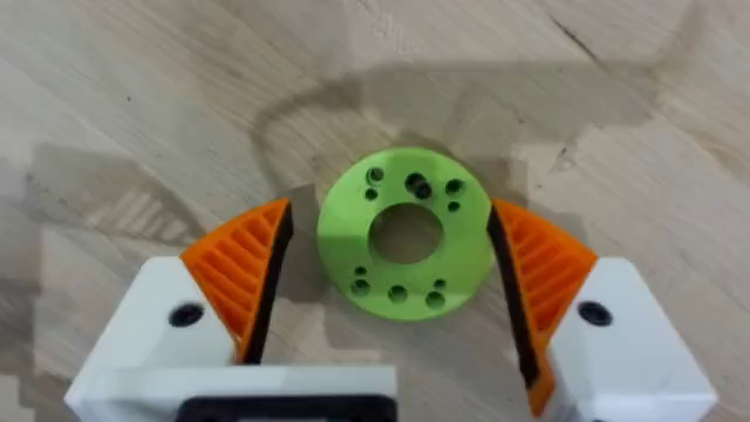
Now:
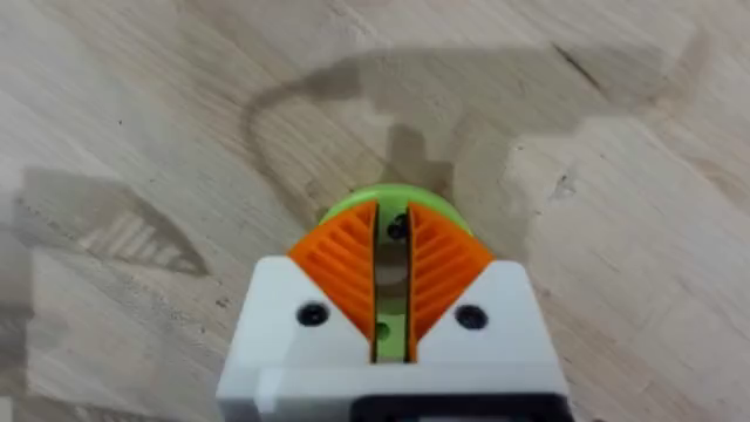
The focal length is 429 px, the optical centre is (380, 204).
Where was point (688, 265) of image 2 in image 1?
[689, 238]
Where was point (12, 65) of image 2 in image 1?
[24, 43]
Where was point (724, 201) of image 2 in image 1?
[724, 172]
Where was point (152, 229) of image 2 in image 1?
[158, 205]
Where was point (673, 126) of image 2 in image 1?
[671, 98]
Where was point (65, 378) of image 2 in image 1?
[70, 355]
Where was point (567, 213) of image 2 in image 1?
[568, 186]
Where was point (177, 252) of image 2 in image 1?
[182, 228]
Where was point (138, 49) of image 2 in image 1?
[147, 27]
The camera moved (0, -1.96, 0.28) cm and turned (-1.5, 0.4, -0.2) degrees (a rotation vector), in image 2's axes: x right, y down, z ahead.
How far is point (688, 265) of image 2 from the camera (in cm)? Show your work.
In image 1: (689, 238)
Lens distortion: small
Without the rotation = (689, 238) rotated by (1.5, -0.4, 0.2) degrees = (684, 228)
Disparity in y = 228 − 265 = -37 px
Pixels from centre = 228 − 204 = 24 px
Depth = (focal length × move down − pixels from centre × move ahead) / disparity = (429 × (-1.96) − 24 × 0.28) / (-37) = (-840.84 − 6.72) / (-37) = -847.56 / (-37) = 22.9 cm
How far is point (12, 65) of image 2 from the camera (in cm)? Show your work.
In image 1: (24, 43)
Lens distortion: small
Without the rotation = (24, 43) rotated by (1.5, -0.4, 0.2) degrees = (16, 28)
Disparity in y = 28 − 65 = -37 px
Pixels from centre = 28 − 204 = -176 px
Depth = (focal length × move down − pixels from centre × move ahead) / disparity = (429 × (-1.96) − (-176) × 0.28) / (-37) = (-840.84 − (-49.28)) / (-37) = -791.56 / (-37) = 21.4 cm
